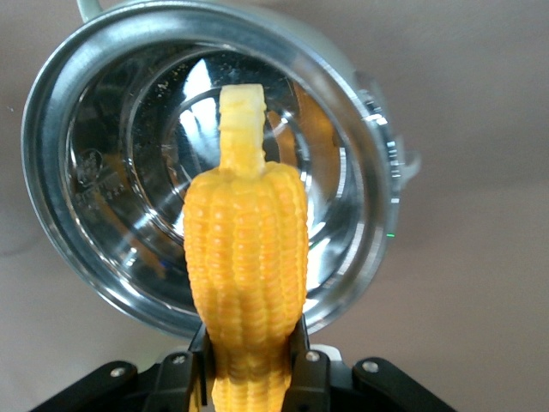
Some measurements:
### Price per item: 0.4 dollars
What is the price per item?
The price is 0.4 dollars per item.

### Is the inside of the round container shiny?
Yes, the inside of the container is shiny and reflective.

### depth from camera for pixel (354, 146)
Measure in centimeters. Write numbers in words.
Eighteen centimetres.

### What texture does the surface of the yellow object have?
Bumpy rows of kernels

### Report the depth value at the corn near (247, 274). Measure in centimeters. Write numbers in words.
Twelve centimetres.

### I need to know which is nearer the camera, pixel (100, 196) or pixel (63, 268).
Pixel (100, 196).

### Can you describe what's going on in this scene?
A black gripper is holding a yellow corn cob, which may be a toy, over a round, shiny metal pot. The pot sits on a plain beige-grey surface, and its inside reflects some of the yellow colour.

